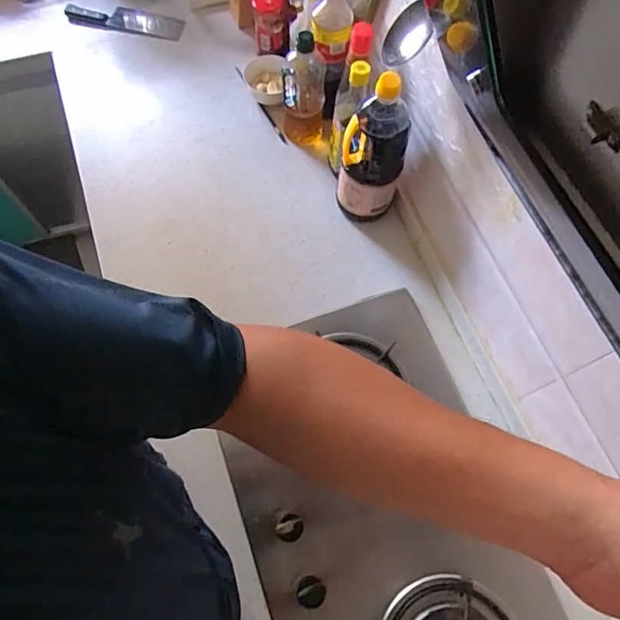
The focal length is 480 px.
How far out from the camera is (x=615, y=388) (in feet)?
1.837

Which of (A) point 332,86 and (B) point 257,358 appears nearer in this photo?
(B) point 257,358

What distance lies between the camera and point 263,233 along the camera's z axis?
0.928m

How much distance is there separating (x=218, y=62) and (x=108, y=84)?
24.9cm

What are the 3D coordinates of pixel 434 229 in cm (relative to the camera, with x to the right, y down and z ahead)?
(22.1, -14.2, 84.9)

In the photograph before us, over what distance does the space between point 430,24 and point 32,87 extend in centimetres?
98.6

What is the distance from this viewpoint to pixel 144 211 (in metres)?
0.930

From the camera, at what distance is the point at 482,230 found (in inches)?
28.28

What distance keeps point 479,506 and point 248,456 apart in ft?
2.895

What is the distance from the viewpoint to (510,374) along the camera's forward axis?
0.741 m

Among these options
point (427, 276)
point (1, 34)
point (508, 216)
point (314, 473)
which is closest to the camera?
point (314, 473)

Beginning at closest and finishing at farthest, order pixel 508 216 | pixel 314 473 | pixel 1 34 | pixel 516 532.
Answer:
pixel 516 532 < pixel 314 473 < pixel 508 216 < pixel 1 34

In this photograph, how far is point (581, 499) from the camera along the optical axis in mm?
247

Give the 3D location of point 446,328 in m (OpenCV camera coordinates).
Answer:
(0.240, 0.033, 0.843)

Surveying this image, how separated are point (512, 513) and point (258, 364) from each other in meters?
0.178

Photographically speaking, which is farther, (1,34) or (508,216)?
(1,34)

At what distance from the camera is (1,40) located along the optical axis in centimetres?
106.0

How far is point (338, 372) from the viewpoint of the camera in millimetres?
321

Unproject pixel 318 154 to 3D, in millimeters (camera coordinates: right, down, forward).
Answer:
(17, -332, 1024)

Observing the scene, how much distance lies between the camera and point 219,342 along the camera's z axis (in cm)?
33.0

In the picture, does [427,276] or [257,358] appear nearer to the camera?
[257,358]

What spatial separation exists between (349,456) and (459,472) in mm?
67

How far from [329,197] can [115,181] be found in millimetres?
430
